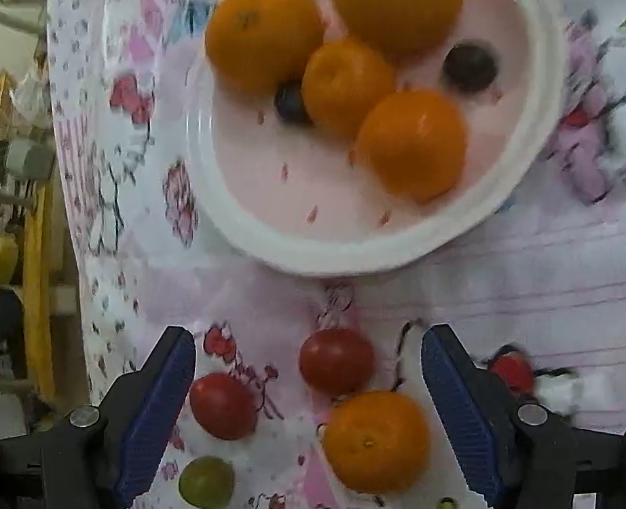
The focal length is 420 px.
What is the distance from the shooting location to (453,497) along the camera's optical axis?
14.7cm

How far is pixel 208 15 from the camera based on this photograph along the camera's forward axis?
9.68 inches

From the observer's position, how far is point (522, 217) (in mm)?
145

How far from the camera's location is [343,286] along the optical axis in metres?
0.19

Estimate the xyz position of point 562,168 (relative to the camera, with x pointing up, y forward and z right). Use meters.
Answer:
(0.031, 0.135, 0.094)

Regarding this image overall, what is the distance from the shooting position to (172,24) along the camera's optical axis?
10.32 inches

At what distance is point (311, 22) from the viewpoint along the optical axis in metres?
0.18

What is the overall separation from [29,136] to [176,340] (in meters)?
2.09

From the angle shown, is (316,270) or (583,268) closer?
(583,268)

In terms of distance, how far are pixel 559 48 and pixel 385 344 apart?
0.465ft

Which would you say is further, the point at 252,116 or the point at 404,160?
the point at 252,116

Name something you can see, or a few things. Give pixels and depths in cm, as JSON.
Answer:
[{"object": "white plate", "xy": [257, 236], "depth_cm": 19.0}, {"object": "green grape", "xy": [206, 482], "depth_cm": 19.9}, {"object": "red tomato", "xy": [223, 406], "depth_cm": 20.1}]

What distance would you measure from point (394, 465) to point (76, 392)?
61.62 inches

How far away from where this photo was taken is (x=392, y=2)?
5.72 inches

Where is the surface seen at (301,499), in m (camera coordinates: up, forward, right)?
(-0.123, 0.185, -0.006)

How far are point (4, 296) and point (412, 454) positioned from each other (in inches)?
6.63

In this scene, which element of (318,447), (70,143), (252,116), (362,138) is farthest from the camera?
(70,143)

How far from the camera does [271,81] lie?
19.6 cm
